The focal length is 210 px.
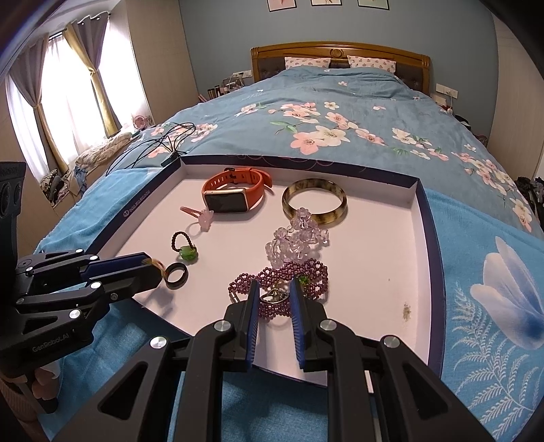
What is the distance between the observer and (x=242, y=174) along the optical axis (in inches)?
8.95

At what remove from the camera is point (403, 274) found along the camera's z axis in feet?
0.442

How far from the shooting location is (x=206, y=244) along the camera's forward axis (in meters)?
0.179

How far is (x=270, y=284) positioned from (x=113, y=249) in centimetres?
18.3

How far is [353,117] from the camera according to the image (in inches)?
24.24

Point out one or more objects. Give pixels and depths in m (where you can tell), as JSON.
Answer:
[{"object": "purple beaded bracelet", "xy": [289, 275]}, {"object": "small silver round pendant", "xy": [274, 295], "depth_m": 0.137}, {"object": "black ring", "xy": [177, 271]}]

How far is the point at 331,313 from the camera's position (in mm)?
126

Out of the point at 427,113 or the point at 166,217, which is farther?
the point at 427,113

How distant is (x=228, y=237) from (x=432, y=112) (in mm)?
1265

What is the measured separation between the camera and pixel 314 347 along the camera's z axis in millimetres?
72

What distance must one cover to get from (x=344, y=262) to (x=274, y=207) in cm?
8.7

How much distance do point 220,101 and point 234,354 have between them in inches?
51.56

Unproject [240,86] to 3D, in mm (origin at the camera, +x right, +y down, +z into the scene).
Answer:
(-385, -1725, 1957)

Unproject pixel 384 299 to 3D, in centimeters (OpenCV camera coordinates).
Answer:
(7.6, 4.4, 12.5)

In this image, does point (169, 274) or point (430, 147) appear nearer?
point (169, 274)

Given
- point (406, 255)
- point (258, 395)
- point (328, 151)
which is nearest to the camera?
point (258, 395)

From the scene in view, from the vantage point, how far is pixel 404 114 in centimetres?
69.6

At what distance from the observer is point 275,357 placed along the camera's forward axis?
11.1 centimetres
